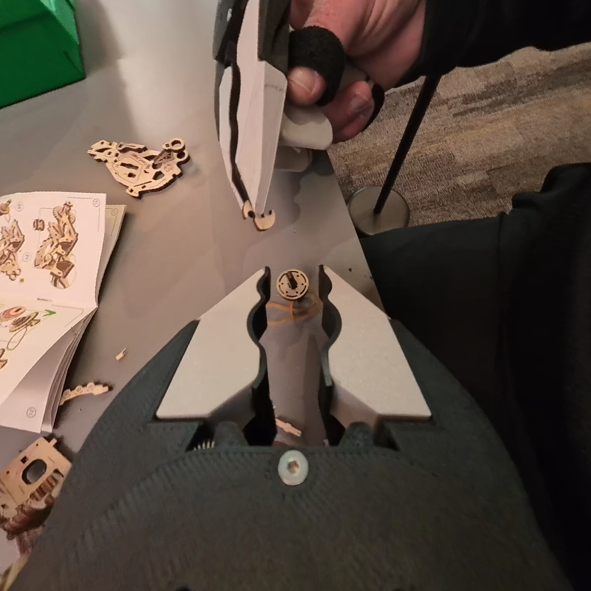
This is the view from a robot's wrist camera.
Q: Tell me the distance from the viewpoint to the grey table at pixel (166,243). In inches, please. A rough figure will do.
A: ~8 inches.
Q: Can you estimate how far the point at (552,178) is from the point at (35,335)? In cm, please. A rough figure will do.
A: ~46 centimeters.
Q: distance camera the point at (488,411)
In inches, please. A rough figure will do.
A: ~7 inches.
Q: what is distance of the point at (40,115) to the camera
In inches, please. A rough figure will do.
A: ~10 inches.
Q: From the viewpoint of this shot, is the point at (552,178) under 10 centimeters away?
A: No.
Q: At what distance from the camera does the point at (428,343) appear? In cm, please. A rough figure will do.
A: ~19 centimeters.
